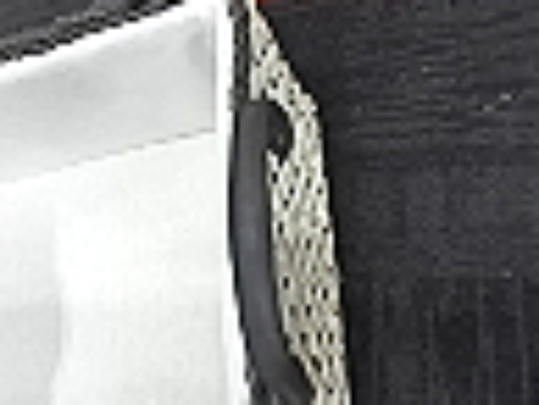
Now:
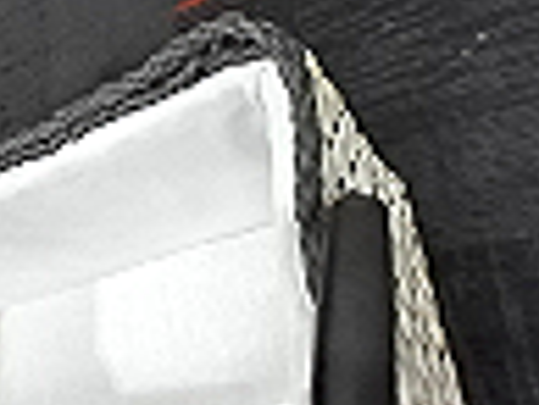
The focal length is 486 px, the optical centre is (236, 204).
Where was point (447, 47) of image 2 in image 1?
[473, 99]
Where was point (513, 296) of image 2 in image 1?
[488, 326]
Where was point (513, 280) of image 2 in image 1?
[491, 312]
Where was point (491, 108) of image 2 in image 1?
[501, 160]
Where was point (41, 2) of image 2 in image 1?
out of view
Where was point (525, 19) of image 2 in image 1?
out of view
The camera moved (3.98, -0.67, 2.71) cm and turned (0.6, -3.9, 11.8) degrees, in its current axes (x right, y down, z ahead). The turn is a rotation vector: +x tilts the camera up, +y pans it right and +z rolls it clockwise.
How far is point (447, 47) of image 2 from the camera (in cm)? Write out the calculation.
Match in image 1: (473, 99)
Lens distortion: small
Corrected for the turn = (473, 99) rotated by (-0.6, 3.9, -11.8) degrees = (487, 50)
Parallax in x = 487 - 447 = 40 px
Pixels from centre = 487 - 236 = 251 px
Depth = (focal length * move right - pixels from centre * move ahead) / parallax = (486 * 3.98 - 251 * 2.71) / 40 = (1934.28 - 680.21) / 40 = 1254.07 / 40 = 31.4 cm
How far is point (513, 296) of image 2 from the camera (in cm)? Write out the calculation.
Match in image 1: (488, 326)
Lens distortion: small
Corrected for the turn = (488, 326) rotated by (-0.6, 3.9, -11.8) degrees = (553, 276)
Parallax in x = 553 - 513 = 40 px
Pixels from centre = 553 - 236 = 317 px
Depth = (focal length * move right - pixels from centre * move ahead) / parallax = (486 * 3.98 - 317 * 2.71) / 40 = (1934.28 - 859.07) / 40 = 1075.21 / 40 = 26.9 cm
